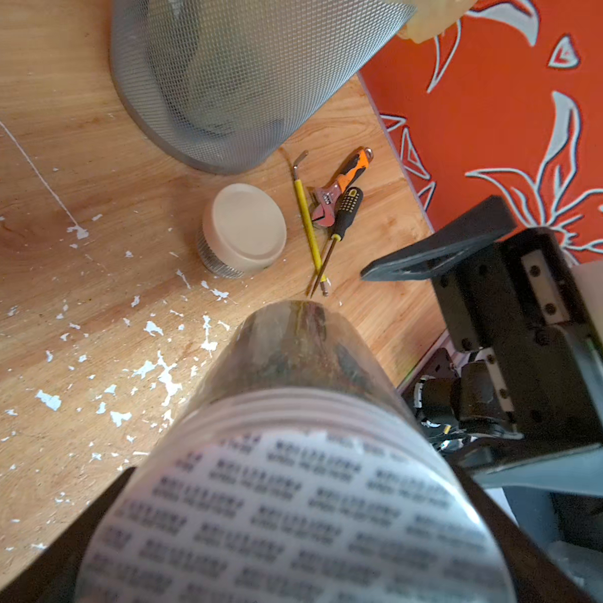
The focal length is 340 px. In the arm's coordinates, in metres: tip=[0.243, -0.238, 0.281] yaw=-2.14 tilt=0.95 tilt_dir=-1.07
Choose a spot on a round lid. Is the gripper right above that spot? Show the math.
Round lid: at (245, 231)
Going straight down, the gripper lands at: (290, 483)
Offset right in the picture ~ 0.068 m, after correcting for the viewing angle (in raw pixels, the point is left of the landing spot)
Offset up in the picture ~ 0.173 m
Picture right, in the arm's axes = (cos(yaw), sin(yaw)) = (cos(-2.14), sin(-2.14)) = (-0.539, -0.842)
Picture up, in the arm's axes = (-sin(yaw), cos(yaw)) = (0.842, -0.539)
Move = offset right * picture right + offset up * picture up = 0.068 * (-0.539, -0.842) + 0.173 * (0.842, -0.539) = (0.109, -0.151) m
Target = tip + move = (0.243, -0.238) + (0.109, -0.151) = (0.352, -0.389) m
Length of the move = sqrt(0.109**2 + (-0.151)**2) = 0.186 m
Lined up (within 0.02 m)? 0.186 >= 0.02, so no
